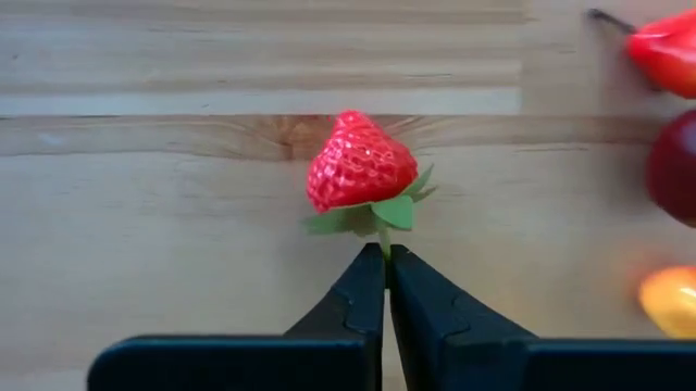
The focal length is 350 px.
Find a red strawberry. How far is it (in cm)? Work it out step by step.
Pixel: (363, 168)
Edges: (327, 209), (386, 135)
Span in the image = sqrt((386 - 327)**2 + (209 - 135)**2) = 95 px
Real span ~ 2.7 cm
Depth = focal length * real span / span in the image = 350 * 2.7 / 95 = 9.9 cm
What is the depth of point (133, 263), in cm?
11.9
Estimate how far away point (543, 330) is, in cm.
14.4
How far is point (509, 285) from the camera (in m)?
0.14
